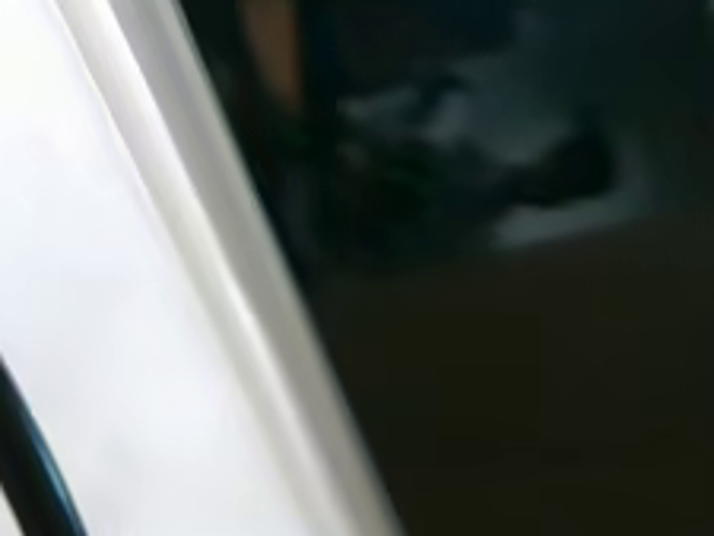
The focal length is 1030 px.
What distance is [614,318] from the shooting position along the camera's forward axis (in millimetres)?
655

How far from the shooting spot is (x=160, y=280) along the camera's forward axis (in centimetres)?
44.0

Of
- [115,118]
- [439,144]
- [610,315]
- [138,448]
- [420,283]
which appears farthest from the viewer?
[610,315]

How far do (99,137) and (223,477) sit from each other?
0.217 metres

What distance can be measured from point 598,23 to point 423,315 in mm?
174

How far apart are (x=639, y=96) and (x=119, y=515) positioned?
1.146ft

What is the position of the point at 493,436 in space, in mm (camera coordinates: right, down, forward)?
(82, 107, 672)

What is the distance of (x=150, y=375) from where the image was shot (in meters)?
0.481

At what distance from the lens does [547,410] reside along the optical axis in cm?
68.5

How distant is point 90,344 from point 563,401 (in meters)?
0.341

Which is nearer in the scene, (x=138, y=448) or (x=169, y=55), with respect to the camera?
(x=169, y=55)

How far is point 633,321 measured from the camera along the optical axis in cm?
65.6

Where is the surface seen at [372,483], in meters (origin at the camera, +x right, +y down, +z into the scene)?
(0.008, 0.130, 0.628)

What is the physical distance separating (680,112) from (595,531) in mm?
311

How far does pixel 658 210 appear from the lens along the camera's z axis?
61.3cm

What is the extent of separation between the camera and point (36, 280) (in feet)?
1.430

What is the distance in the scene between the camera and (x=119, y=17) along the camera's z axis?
0.375 m

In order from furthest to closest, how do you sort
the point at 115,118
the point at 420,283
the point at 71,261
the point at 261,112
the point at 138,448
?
the point at 420,283 > the point at 138,448 > the point at 261,112 > the point at 71,261 > the point at 115,118

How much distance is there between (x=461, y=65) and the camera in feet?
1.756

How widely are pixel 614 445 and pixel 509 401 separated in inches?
3.73

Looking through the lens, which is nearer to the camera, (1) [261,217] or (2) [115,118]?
(2) [115,118]

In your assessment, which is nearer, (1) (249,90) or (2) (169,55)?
(2) (169,55)

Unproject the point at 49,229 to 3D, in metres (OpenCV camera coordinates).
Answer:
(-0.128, -0.017, 0.418)
